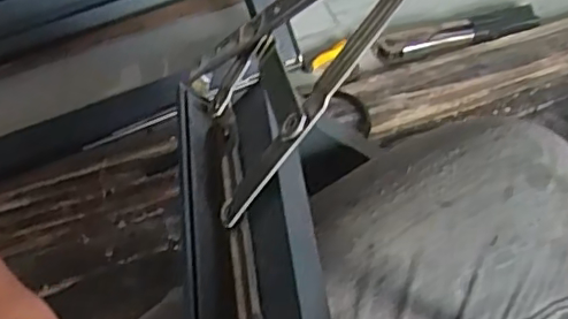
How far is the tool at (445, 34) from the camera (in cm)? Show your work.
Edges: (374, 53), (533, 12)
Actual size across the line of sight ≈ 23.7 cm
Size in the image = √((533 - 374)² + (53 - 12)²) = 164 px
Focal length ≈ 670 px
Depth = focal length × actual size / size in the image = 670 × 23.7 / 164 = 96.8 cm
